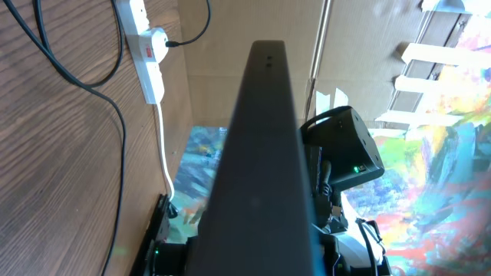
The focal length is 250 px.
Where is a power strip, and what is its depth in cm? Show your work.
Location: (147, 39)
Opposite edges: (131, 54), (164, 43)
Size in the image = √((164 - 131)² + (54 - 43)²) = 35 px
Actual size ≈ 6.4 cm
Depth = focal length × actual size / size in the image = 250 × 6.4 / 35 = 45.7 cm
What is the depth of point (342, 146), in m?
0.201
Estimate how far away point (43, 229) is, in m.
0.266
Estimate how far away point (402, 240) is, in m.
1.486
